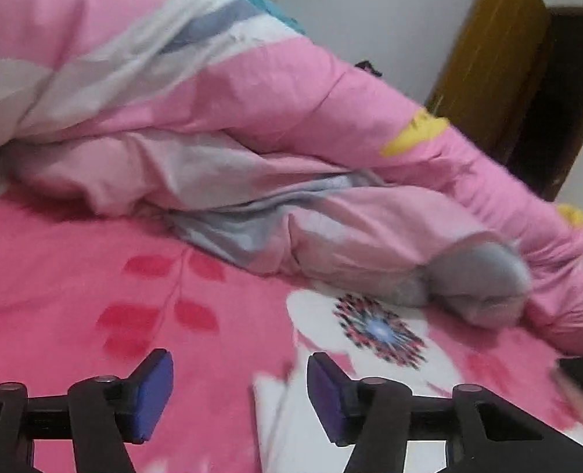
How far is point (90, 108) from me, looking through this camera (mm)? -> It's about 371 mm away.
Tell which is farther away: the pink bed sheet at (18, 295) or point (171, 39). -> That's point (171, 39).
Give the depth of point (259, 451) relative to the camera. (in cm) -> Close to 24.6 cm.
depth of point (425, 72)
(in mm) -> Roughly 2444 mm.
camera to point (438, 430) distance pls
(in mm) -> Roughly 91 mm.
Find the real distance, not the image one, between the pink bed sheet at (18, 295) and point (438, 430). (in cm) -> Approximately 29.4 cm.
